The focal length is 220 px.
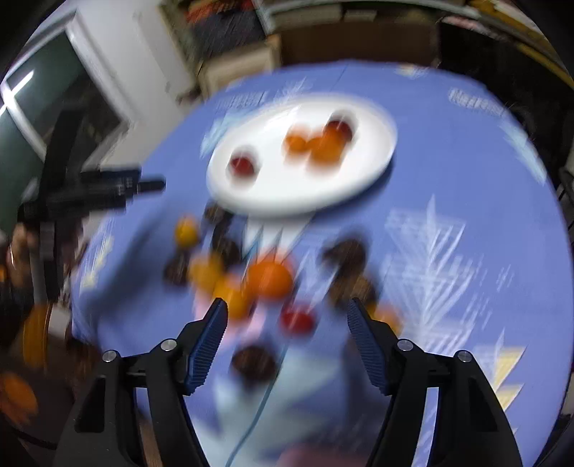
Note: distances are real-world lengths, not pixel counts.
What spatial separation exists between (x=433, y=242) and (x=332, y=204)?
0.12 meters

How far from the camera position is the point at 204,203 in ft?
0.98

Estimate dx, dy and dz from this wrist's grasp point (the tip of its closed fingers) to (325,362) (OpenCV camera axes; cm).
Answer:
(2.9, 5.7, 2.8)

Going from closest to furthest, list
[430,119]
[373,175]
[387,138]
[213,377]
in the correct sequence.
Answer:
[213,377] < [373,175] < [387,138] < [430,119]

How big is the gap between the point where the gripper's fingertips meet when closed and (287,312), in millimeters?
41

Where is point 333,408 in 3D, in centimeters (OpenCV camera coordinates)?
(3.5, 12.6, 13.5)

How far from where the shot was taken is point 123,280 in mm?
270

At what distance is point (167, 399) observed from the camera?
1.85 inches

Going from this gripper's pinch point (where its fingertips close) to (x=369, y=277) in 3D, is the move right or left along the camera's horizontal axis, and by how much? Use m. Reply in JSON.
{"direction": "right", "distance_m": 0.063}

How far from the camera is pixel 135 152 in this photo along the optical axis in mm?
1049

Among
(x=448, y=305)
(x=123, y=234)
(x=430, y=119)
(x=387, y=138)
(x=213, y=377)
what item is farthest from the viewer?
(x=123, y=234)

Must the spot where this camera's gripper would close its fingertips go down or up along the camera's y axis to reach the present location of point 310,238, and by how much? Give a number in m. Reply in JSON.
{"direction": "up", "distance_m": 0.043}

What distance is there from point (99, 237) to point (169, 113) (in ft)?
4.02

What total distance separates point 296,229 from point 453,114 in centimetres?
36.3

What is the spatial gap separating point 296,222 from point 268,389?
16.9cm

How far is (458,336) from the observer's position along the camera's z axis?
132 mm

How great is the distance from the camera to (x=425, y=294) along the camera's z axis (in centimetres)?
16.1

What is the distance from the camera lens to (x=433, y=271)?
0.17 meters

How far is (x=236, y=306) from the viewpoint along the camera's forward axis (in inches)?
7.07

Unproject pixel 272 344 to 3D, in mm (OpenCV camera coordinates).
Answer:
(-14, 86, 177)

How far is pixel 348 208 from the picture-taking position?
0.747 feet

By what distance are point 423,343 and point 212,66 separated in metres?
1.68

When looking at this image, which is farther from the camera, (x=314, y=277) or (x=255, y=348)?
(x=314, y=277)

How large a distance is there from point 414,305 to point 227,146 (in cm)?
32.9

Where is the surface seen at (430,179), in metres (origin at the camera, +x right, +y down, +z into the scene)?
(0.168, -0.077, 0.216)

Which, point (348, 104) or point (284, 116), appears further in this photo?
point (284, 116)

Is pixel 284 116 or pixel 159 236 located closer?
pixel 159 236
